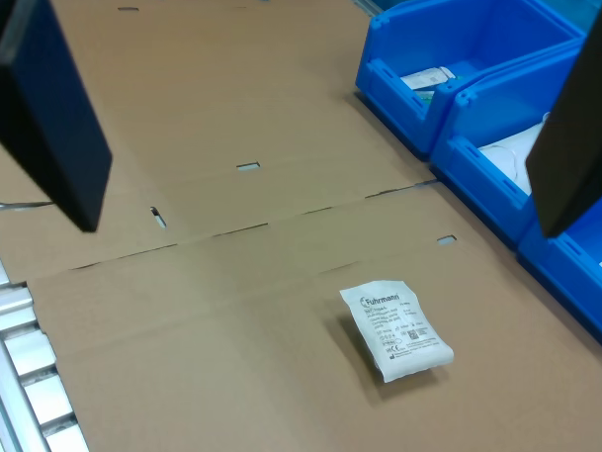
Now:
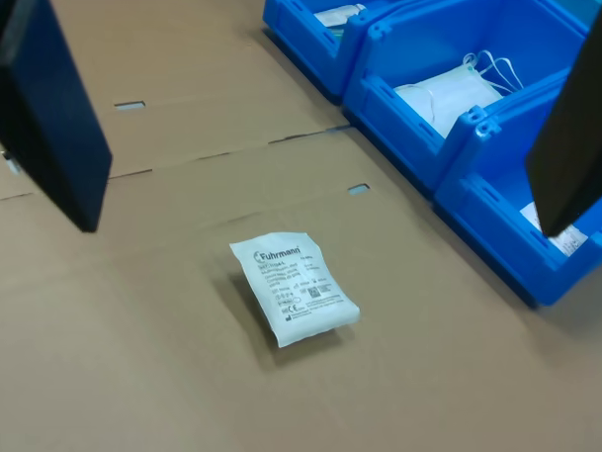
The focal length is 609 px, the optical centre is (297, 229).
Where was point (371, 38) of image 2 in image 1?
[458, 104]
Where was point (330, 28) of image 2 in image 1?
[416, 90]
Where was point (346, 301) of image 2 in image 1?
[441, 343]
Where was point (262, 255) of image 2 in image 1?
[367, 300]
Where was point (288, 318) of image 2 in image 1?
[391, 357]
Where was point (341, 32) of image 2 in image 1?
[428, 94]
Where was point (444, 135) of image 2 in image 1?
[527, 192]
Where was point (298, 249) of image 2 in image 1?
[397, 296]
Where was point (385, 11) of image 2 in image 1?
[471, 79]
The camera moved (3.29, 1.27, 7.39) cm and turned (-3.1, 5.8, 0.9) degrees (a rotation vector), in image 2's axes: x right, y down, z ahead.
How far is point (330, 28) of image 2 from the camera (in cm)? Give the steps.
Same point in image 1: (416, 90)
Lens distortion: small
Without the rotation = (416, 90) rotated by (3.1, -5.8, -0.9) degrees = (352, 56)
Disparity in y = 56 - 28 = 28 px
Pixels from centre = 56 - 229 = -173 px
Depth = (focal length · move down - pixels from centre · move ahead) / disparity = (609 · 1.27 - (-173) · 7.39) / 28 = (773.43 - (-1278.47)) / 28 = 2051.9 / 28 = 73.3 cm
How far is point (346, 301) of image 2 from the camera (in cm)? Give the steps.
Same point in image 1: (441, 343)
Lens distortion: small
Without the rotation = (441, 343) rotated by (3.1, -5.8, -0.9) degrees = (378, 306)
Disparity in x = 378 - 346 = 32 px
Pixels from centre = 378 - 297 = 81 px
Depth = (focal length · move right - pixels from centre · move ahead) / disparity = (609 · 3.29 - 81 · 7.39) / 32 = (2003.61 - 598.59) / 32 = 1405.02 / 32 = 43.9 cm
